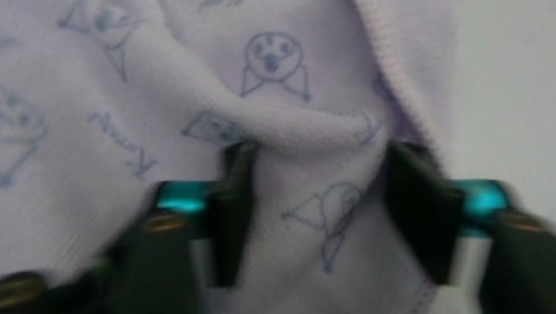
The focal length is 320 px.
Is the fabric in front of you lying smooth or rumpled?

The fabric is rumpled, with visible folds.

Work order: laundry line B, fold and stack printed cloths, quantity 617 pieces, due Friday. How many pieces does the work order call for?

The work order calls for 617 pieces.

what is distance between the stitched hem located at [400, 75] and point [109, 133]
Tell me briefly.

12.3 cm

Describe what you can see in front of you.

A pale lavender cloth printed with small blue line drawings lies on a plain whitish surface. It has a stitched edge on the right side. Two dark gripper fingers with teal patches reach in from the bottom of the view.

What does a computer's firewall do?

Filters network traffic

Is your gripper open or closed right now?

It is open.

